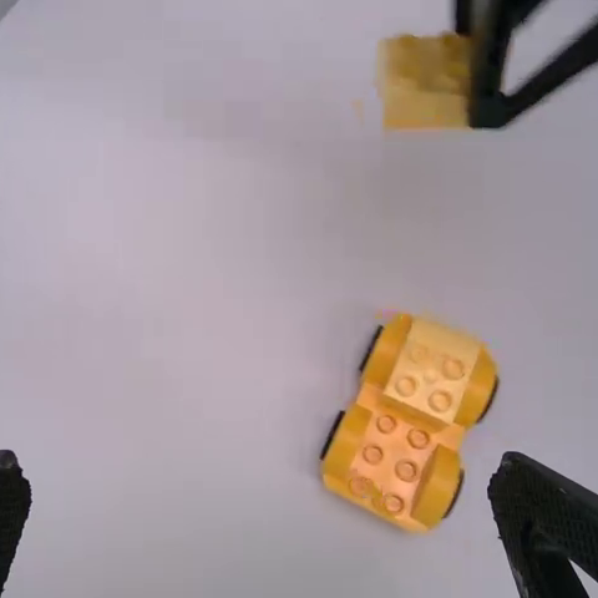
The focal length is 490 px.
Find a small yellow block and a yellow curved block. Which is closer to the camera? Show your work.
Small yellow block: pixel (424, 71), depth ≈ 17.5 cm
Yellow curved block: pixel (430, 376), depth ≈ 21.6 cm
Depths: 17.5 < 21.6
Closer: small yellow block
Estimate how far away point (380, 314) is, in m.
0.27
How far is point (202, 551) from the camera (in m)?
0.24
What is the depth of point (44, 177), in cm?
33.5
